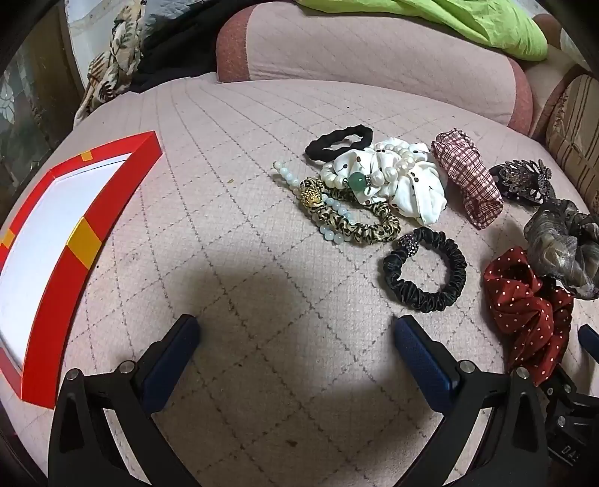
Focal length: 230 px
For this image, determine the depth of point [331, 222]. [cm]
Around 13.2 centimeters.

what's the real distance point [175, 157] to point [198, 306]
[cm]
Around 16.1 centimeters.

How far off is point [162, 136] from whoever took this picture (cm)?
Around 22.5 centimeters.

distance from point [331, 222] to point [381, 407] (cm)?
Around 10.1 centimeters.

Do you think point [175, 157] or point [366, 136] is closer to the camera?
Point [366, 136].

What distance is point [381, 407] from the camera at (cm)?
Around 7.8 centimeters.

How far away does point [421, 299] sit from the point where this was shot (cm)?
Around 10.4 centimeters.

